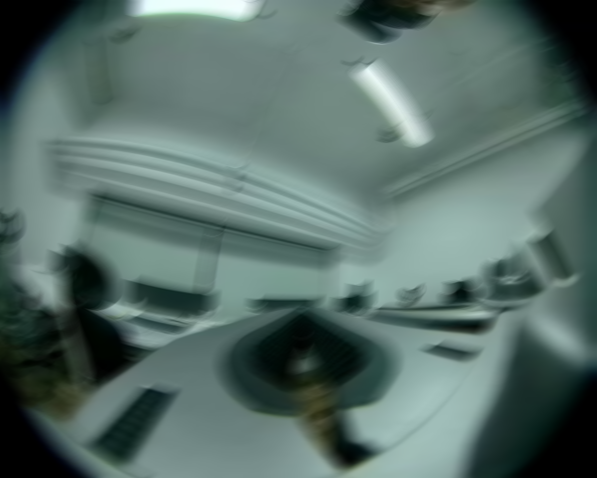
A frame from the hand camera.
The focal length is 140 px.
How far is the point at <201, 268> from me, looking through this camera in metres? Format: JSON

{"answer_m": 1.34}

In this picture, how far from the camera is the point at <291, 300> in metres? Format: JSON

{"answer_m": 1.50}

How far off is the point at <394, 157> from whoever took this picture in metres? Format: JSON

{"answer_m": 2.00}

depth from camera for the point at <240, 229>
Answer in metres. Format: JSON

{"answer_m": 1.64}

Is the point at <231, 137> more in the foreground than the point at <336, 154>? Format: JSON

{"answer": true}

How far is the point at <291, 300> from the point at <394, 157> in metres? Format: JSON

{"answer_m": 2.79}

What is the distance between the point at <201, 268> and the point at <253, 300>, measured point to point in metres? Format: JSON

{"answer_m": 0.68}

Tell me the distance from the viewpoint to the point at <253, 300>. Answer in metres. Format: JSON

{"answer_m": 1.53}

